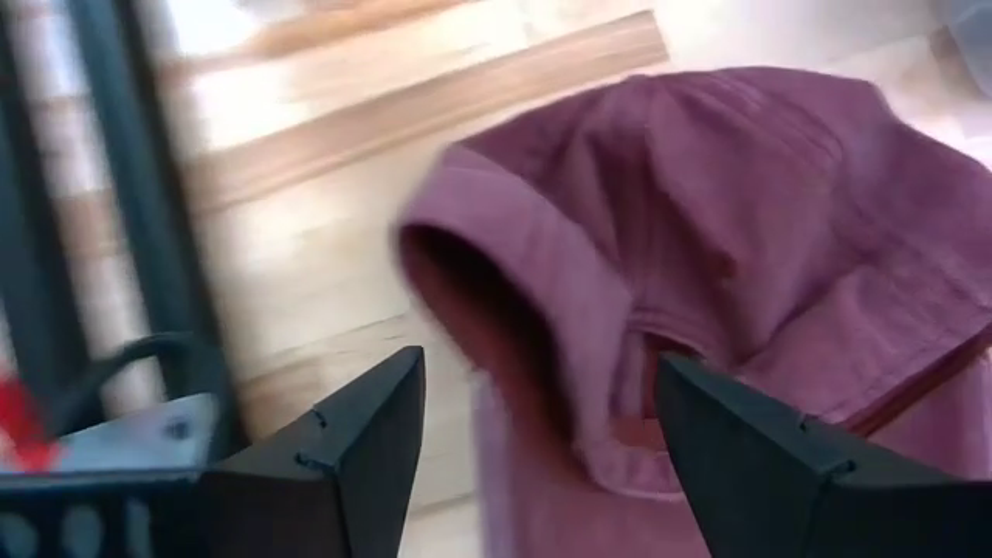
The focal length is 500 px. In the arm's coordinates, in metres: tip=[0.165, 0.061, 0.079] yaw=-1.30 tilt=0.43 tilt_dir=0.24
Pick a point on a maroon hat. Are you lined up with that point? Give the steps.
Maroon hat: at (729, 265)
Going straight down, the gripper lands at: (538, 363)
Error right in the picture: about 0.063 m
Error up in the picture: about 0.029 m
Picture right, in the arm's axes = (cos(yaw), sin(yaw)) = (cos(-1.30), sin(-1.30)) = (0.267, -0.964)
Picture up, in the arm's axes = (-sin(yaw), cos(yaw)) = (0.964, 0.267)
Move = error right * picture right + error up * picture up = 0.063 * (0.267, -0.964) + 0.029 * (0.964, 0.267) = (0.045, -0.053) m
Goal = tip + move = (0.165, 0.061) + (0.045, -0.053) = (0.210, 0.008) m
Distance to move = sqrt(0.045^2 + (-0.053)^2) = 0.070 m
Lined up (within 0.02 m)? 0.070 >= 0.02, so no
